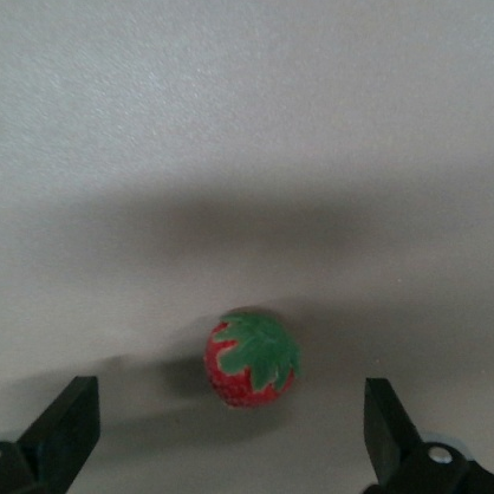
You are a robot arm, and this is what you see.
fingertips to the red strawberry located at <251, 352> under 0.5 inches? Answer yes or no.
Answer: no
